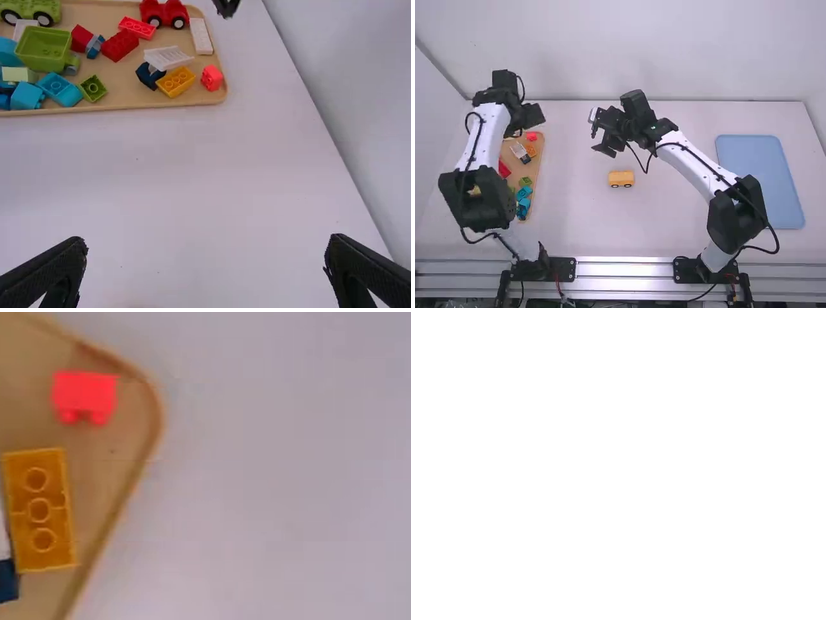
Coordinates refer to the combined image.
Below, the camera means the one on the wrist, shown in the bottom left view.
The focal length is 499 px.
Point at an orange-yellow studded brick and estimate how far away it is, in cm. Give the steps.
Pixel: (42, 509)
Endpoints: (32, 450), (48, 569)
Span in the image = √((48 − 32)² + (569 − 450)²) = 120 px
Real span ≈ 6.4 cm
Distance = focal length × real span / span in the image = 499 × 6.4 / 120 = 26.6 cm
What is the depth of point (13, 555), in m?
0.27
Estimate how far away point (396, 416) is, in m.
0.30
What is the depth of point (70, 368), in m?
0.28
